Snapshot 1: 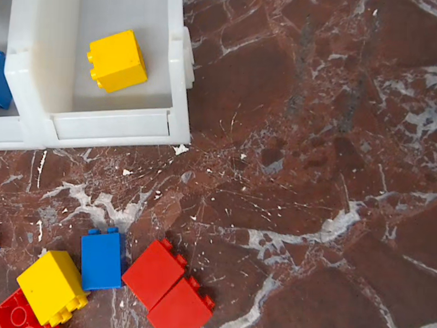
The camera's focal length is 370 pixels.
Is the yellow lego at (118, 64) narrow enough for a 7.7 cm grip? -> Yes.
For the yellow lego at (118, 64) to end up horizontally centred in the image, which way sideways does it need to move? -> Right.
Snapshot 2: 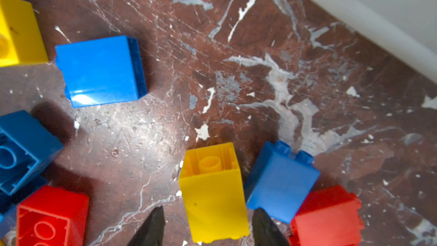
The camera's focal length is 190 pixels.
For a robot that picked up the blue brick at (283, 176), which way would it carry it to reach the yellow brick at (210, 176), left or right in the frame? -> Left.
